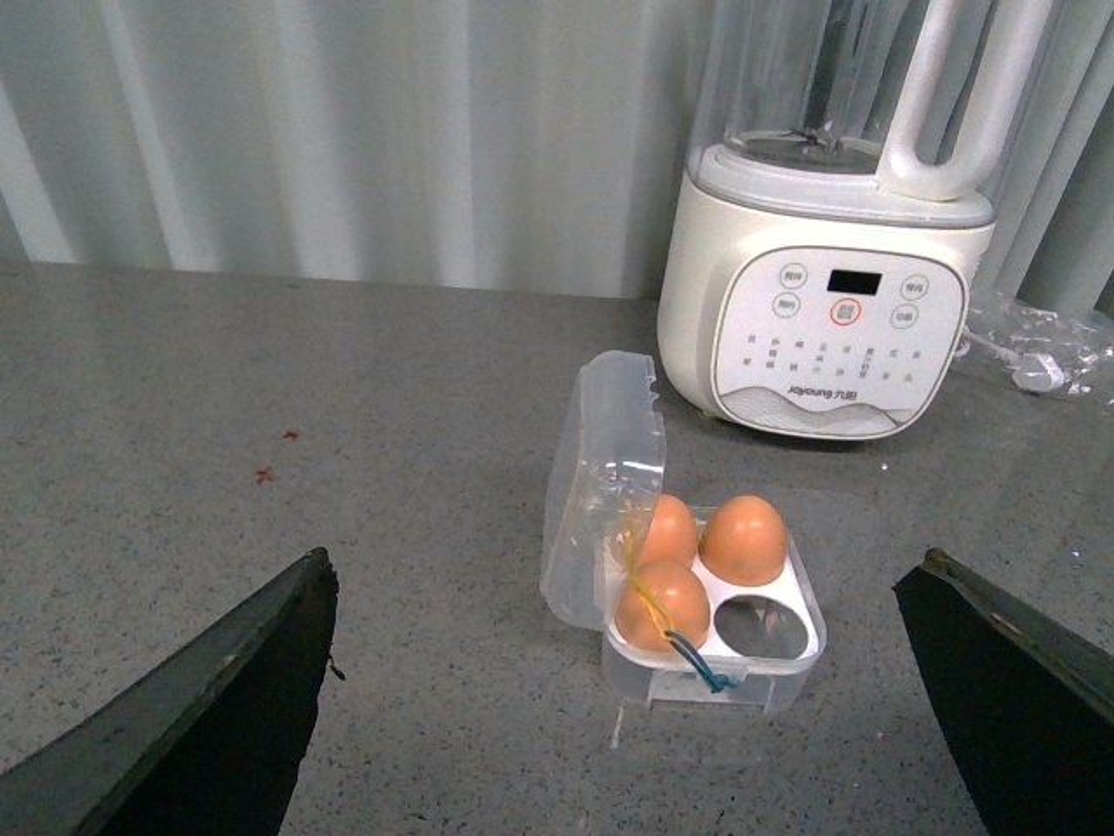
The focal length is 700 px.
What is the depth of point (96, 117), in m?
0.655
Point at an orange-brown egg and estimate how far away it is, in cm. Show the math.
Location: (744, 547)
Opposite edges: (744, 497), (744, 586)
Size in pixels = 586 − 497 = 89 px
Actual size ≈ 4.3 cm
Distance from the camera = focal length × actual size ÷ size in pixels = 700 × 4.3 ÷ 89 = 33.8 cm
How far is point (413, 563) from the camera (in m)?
0.376
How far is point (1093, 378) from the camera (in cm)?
59.3
